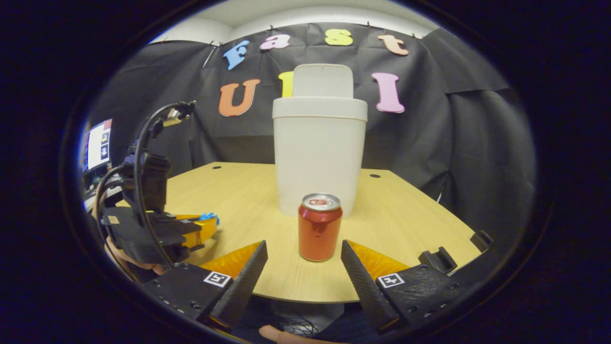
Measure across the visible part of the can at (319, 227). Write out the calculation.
True size: about 5.9 cm
Endpoints: (298, 227), (340, 227)
Size in pixels = 340 - 298 = 42 px
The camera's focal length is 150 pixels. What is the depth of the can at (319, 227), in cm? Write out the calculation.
Distance from the camera = focal length * true size / size in pixels = 150 * 5.9 / 42 = 21.1 cm
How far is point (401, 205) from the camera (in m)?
0.408
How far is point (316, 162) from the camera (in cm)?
31.1
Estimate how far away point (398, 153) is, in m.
0.750
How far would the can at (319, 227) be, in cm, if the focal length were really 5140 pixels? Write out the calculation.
Distance from the camera = focal length * true size / size in pixels = 5140 * 5.9 / 42 = 722.0 cm
